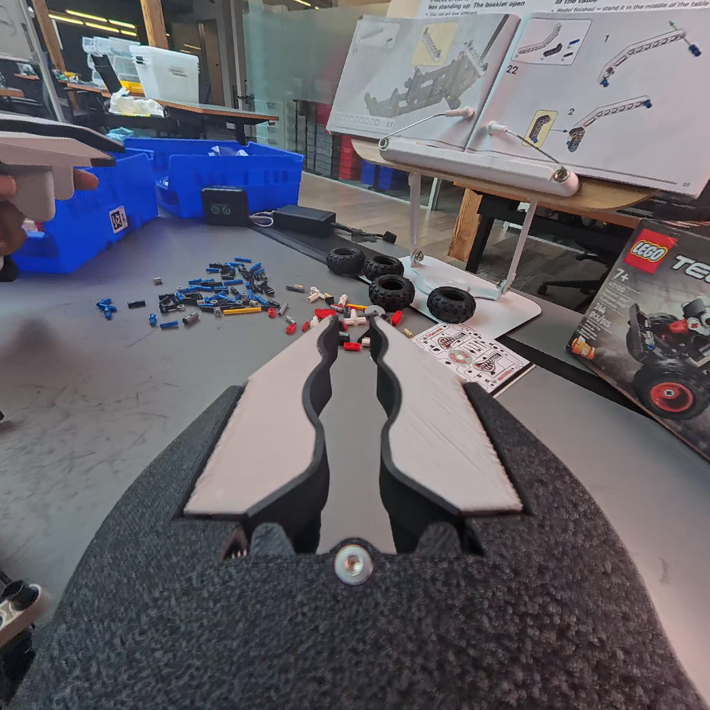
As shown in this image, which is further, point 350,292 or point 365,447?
point 350,292

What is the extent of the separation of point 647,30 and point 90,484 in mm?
518

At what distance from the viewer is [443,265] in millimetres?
532

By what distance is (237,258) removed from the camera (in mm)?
473

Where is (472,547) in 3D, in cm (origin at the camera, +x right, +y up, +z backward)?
(2.2, -3.5, -6.1)

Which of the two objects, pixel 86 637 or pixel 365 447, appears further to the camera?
pixel 365 447

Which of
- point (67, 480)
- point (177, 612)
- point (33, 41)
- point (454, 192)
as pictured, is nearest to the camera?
point (177, 612)

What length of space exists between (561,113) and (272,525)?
39.4cm

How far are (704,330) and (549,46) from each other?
280 millimetres

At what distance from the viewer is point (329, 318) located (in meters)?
0.133

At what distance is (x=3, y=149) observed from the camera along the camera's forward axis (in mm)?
219

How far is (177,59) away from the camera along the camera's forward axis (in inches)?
135.38

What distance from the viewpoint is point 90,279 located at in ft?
1.280

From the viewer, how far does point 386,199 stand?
4.209m

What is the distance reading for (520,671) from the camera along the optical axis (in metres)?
0.042

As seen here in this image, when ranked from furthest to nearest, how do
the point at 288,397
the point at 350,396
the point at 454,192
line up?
the point at 454,192 → the point at 350,396 → the point at 288,397

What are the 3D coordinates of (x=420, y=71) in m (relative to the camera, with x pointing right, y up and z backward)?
(0.072, 0.312, -0.360)

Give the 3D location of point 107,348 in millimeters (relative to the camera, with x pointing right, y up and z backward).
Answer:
(-219, 6, -294)

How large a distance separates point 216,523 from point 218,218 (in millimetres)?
630

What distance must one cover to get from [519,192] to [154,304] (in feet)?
1.297

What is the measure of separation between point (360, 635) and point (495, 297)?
45.6cm

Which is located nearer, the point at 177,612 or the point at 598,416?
the point at 177,612

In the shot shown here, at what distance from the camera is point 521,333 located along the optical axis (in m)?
0.390
